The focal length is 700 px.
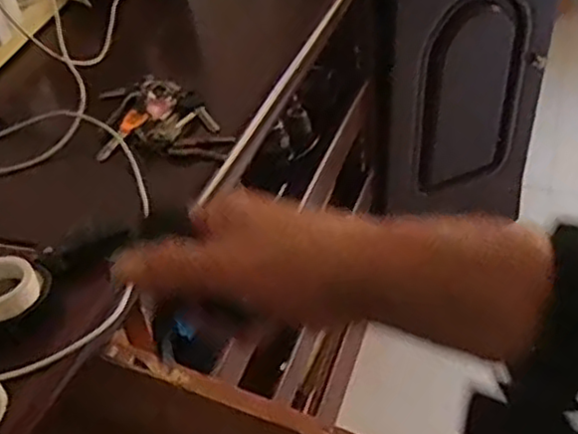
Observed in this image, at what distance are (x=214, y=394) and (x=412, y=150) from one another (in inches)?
33.19

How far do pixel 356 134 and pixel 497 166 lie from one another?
1.177ft

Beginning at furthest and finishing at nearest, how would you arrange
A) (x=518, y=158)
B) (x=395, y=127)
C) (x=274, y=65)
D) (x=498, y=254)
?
1. (x=274, y=65)
2. (x=518, y=158)
3. (x=395, y=127)
4. (x=498, y=254)

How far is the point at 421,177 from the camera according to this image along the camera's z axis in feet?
4.386

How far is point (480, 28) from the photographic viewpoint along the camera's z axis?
118.4cm

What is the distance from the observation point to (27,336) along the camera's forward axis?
0.493 metres

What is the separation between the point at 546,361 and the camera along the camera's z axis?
345mm

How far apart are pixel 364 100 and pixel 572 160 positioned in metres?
0.703

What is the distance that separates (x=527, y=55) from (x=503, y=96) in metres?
0.084

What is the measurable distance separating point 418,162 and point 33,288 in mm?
941

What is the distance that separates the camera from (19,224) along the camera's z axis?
80.0 centimetres

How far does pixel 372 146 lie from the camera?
1.199 meters

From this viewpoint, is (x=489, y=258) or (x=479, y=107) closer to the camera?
(x=489, y=258)

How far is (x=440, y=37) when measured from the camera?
117.9 centimetres

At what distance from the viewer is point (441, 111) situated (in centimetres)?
128.0

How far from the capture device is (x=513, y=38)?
3.931 ft

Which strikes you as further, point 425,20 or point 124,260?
point 425,20

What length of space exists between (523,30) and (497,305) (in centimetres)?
97.4

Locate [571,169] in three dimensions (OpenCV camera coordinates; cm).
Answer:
(65.3, -10.9, 161.0)

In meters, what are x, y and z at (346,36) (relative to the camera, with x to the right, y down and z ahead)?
(0.087, -0.272, 1.059)

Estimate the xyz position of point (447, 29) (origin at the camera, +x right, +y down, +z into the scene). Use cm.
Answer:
(26.5, -31.4, 117.2)

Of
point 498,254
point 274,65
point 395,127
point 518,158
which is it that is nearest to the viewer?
point 498,254

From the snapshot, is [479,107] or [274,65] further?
[274,65]
